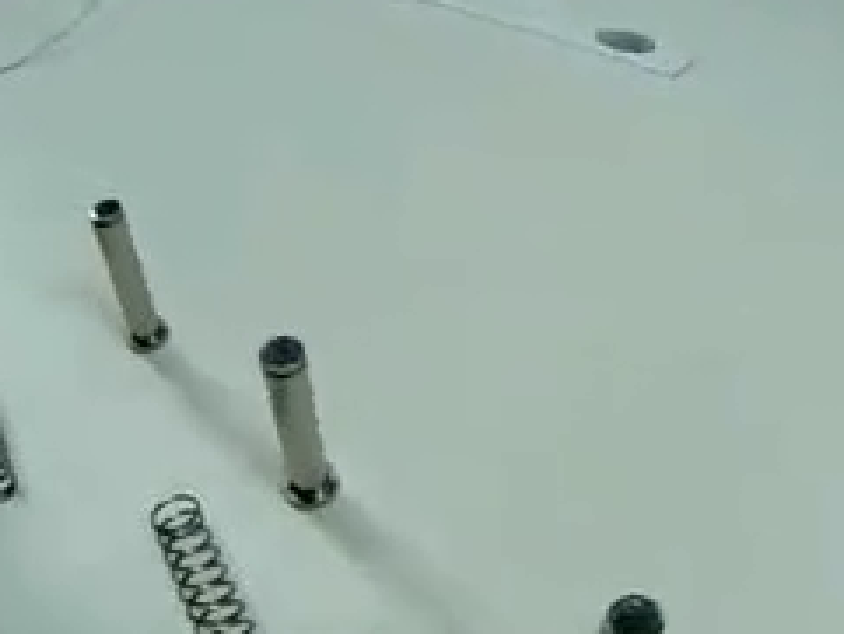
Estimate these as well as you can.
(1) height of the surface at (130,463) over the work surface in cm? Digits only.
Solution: 0.0
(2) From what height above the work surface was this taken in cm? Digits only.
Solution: 18.4
